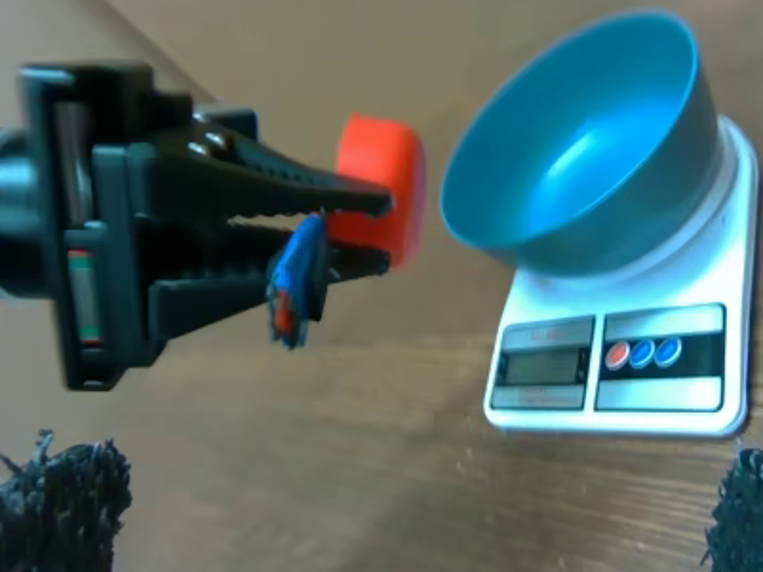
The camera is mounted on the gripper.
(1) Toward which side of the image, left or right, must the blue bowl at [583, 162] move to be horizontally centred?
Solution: Left
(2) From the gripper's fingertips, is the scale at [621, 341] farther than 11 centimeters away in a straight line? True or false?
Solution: True
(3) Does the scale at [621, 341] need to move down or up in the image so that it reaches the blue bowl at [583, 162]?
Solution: Up
